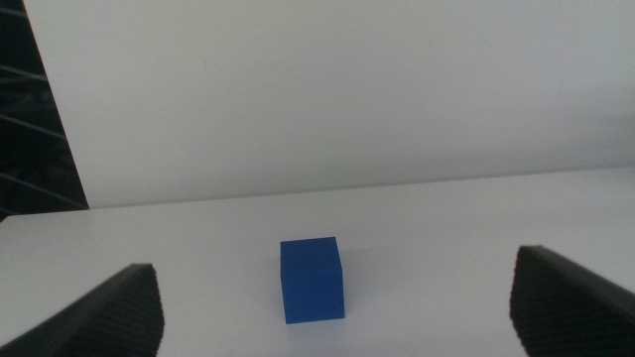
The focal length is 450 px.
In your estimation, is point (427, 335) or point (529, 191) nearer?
point (427, 335)

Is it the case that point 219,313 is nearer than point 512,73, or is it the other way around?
point 219,313

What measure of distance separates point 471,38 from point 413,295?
343 mm

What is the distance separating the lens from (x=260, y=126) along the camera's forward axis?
593 mm

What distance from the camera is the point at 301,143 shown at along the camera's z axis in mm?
607

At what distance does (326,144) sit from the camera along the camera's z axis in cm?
61.1

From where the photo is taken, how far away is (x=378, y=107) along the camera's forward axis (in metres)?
0.59

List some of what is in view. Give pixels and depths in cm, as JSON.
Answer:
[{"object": "blue cube", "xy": [313, 281], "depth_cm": 35.5}]

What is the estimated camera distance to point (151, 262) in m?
0.47

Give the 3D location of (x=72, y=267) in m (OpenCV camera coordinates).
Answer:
(-0.251, 0.091, 0.464)

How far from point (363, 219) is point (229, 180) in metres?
0.21

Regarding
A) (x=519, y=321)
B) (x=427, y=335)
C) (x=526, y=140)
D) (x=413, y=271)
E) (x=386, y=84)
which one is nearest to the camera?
(x=519, y=321)

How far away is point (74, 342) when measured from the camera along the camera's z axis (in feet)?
0.27

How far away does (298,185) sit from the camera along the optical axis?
0.63 metres

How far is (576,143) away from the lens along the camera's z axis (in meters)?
0.64

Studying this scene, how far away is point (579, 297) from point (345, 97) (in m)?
0.51

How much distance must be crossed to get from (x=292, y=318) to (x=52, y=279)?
0.25 metres

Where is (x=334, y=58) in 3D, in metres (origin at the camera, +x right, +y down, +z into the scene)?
(0.022, -0.151, 0.563)
